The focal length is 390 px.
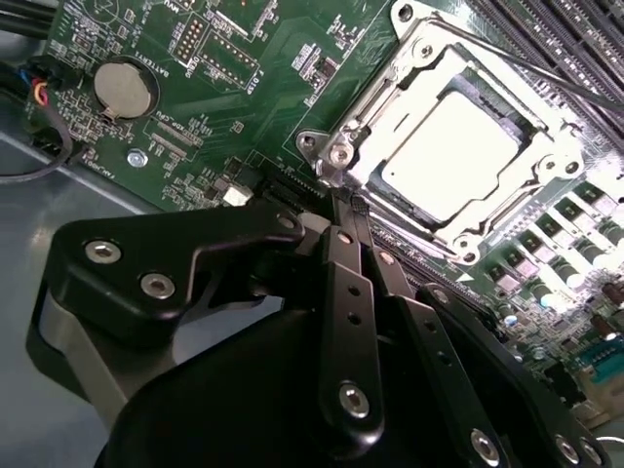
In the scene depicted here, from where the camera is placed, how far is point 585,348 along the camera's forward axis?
214 mm

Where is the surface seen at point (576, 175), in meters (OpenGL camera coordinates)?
(0.110, 0.023, -0.158)

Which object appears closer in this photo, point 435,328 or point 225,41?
point 435,328

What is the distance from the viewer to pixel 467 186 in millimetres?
156

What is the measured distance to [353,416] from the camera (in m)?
0.062

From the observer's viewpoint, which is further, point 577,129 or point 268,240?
point 577,129

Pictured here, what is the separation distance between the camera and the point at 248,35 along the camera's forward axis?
0.134 metres

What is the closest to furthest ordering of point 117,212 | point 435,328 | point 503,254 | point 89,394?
point 89,394 < point 435,328 < point 117,212 < point 503,254

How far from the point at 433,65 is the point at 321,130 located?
0.046 m

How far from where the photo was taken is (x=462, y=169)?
0.497ft

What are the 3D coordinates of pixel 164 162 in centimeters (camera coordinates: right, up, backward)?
(-6.0, 2.8, -15.8)

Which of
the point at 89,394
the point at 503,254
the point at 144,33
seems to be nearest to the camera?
the point at 89,394

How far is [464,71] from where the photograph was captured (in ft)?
0.447

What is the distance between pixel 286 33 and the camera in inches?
5.25

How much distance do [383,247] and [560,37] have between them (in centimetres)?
10.2

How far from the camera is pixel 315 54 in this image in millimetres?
137

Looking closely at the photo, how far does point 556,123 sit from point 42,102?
185 mm

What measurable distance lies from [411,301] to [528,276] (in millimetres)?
108

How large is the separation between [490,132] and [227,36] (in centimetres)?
10.2

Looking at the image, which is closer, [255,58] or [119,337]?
[119,337]

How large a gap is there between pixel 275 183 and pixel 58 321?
98mm

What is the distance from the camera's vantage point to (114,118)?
14.2 cm

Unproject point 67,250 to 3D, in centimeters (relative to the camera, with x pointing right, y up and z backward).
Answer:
(-4.4, -0.3, -7.0)
